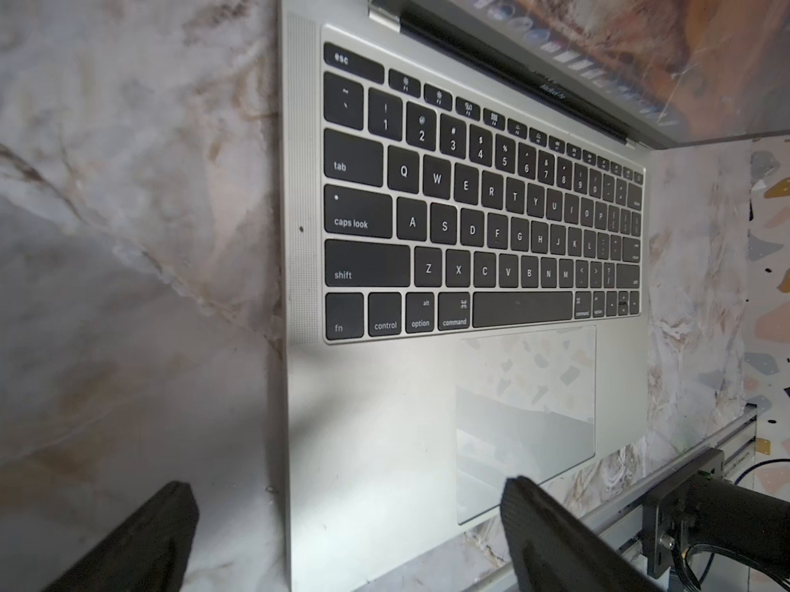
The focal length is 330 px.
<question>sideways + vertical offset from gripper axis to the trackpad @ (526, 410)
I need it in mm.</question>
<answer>The sideways and vertical offset from the gripper's axis to the trackpad @ (526, 410) is 101 mm right and 46 mm down.</answer>
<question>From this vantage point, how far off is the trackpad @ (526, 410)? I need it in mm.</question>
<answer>The trackpad @ (526, 410) appears at a camera distance of 189 mm.</answer>
